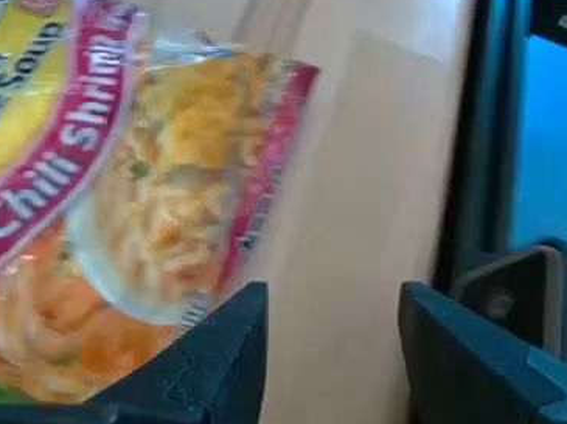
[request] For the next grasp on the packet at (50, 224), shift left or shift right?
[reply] Left
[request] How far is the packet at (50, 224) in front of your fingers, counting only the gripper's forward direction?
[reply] Roughly 0.8 inches
